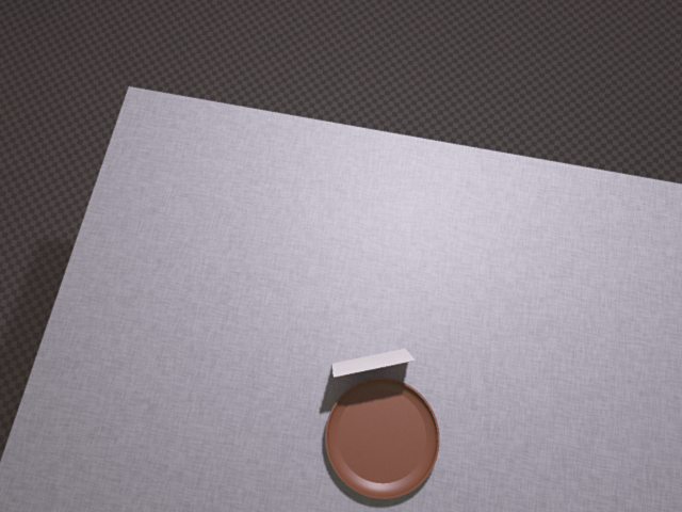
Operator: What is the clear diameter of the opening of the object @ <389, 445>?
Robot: 5 in.
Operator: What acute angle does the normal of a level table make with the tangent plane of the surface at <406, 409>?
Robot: 90°.
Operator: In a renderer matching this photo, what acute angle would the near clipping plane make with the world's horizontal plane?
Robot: 14°.
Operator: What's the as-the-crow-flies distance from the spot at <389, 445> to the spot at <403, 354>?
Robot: 5 in.
